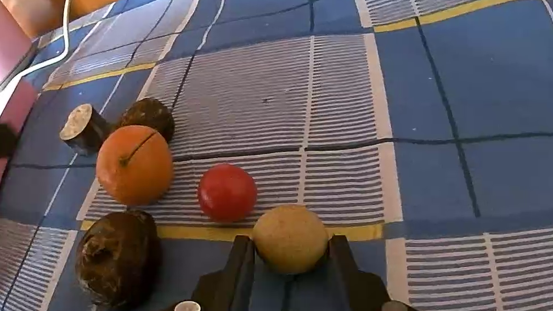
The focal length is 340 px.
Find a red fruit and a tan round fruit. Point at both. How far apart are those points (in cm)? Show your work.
Red fruit: pixel (228, 189), depth ≈ 13.6 cm
Tan round fruit: pixel (289, 236), depth ≈ 11.3 cm
Difference in the image plane ≈ 2.8 cm
Depth difference = 13.6 - 11.3 = 2.3 cm
Total distance = sqrt(difference in the image plane^2 + depth difference^2) = sqrt(2.8^2 + 2.3^2) = 3.6 cm
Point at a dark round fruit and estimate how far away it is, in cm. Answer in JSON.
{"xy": [118, 253], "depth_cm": 12.0}
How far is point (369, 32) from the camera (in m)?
0.222
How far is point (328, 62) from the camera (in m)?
0.210
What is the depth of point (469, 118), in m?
0.155
